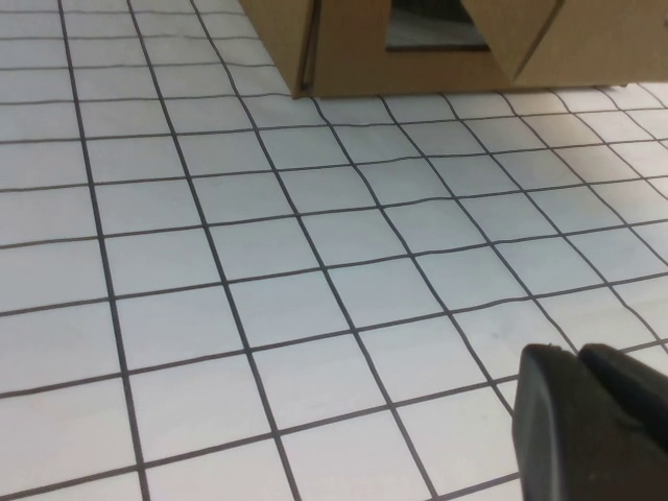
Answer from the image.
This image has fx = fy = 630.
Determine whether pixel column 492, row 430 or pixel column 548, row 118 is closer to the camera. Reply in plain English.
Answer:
Of pixel column 548, row 118 and pixel column 492, row 430, the one nearer the lens is pixel column 492, row 430.
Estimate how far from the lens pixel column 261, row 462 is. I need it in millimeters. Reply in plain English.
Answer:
Looking through the camera, pixel column 261, row 462 is about 222 millimetres away.
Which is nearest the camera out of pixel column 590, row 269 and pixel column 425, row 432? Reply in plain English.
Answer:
Of pixel column 425, row 432 and pixel column 590, row 269, the one nearer the lens is pixel column 425, row 432.
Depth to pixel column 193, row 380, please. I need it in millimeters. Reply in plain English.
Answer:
Relative to the camera, pixel column 193, row 380 sits at a depth of 241 millimetres.
